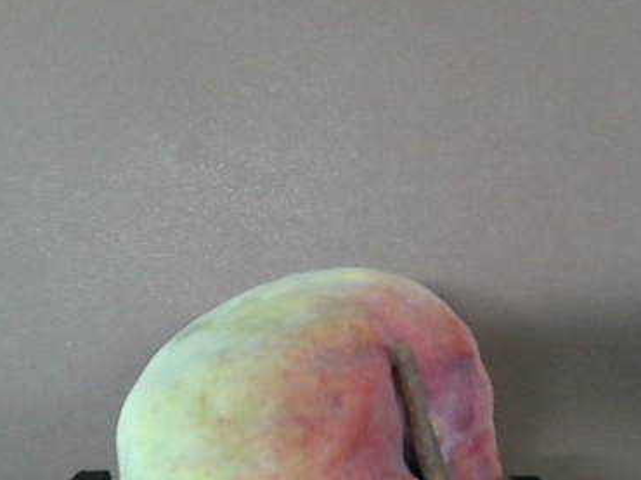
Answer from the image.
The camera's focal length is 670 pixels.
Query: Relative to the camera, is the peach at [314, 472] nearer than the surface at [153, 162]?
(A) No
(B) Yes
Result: B
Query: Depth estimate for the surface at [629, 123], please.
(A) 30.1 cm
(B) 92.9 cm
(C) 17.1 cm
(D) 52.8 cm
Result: C
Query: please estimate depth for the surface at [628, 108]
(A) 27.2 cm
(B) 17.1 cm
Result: B
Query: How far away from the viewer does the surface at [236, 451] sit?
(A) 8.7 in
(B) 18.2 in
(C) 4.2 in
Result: C
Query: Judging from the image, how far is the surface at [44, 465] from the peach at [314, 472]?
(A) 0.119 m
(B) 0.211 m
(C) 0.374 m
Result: A
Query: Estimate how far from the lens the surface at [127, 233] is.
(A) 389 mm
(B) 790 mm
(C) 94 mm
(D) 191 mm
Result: D
